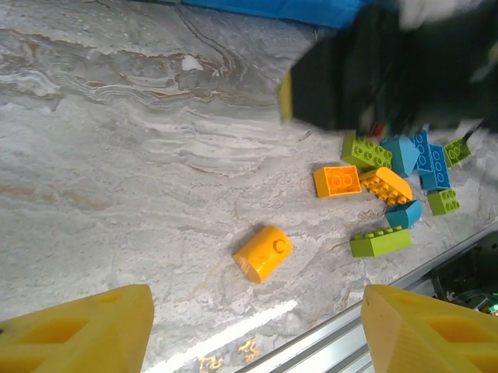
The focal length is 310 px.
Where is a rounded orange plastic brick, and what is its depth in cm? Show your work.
Location: (264, 253)
Endpoints: (243, 272), (283, 232)
Size in the image = sqrt((283 - 243)^2 + (272 - 232)^2) = 57 px
Actual size: about 5.1 cm
Distance from the camera = focal length * actual size / size in the image = 310 * 5.1 / 57 = 27.7 cm
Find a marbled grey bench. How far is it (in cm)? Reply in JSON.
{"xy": [117, 155], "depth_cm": 25.9}
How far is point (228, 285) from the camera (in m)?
0.276
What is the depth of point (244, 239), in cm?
29.3
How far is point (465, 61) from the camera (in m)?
0.133
